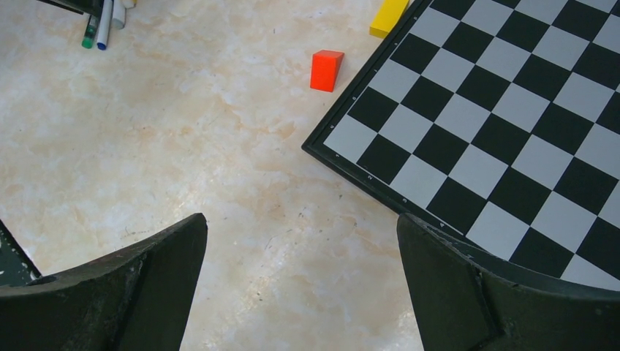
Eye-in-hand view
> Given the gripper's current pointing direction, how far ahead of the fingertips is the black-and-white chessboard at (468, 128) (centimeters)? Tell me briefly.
Close to 13.2 centimetres.
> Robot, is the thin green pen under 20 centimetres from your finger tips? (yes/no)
No.
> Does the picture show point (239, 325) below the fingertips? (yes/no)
Yes.
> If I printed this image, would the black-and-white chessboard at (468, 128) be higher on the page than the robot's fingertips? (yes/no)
Yes.
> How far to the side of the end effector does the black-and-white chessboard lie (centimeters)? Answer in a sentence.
I'd say 14.4 centimetres right.
